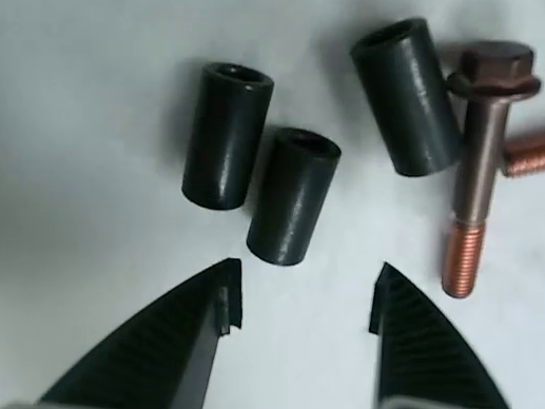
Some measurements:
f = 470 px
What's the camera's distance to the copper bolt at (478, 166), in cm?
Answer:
Roughly 12.2 centimetres.
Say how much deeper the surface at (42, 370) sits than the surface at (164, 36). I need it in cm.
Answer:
Around 5.9 centimetres, I think.
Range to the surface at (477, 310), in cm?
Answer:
Close to 15.5 centimetres.
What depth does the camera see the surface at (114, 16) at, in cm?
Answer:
Maybe 11.7 centimetres.
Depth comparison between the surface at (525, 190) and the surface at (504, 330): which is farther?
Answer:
The surface at (504, 330) lies farther out.
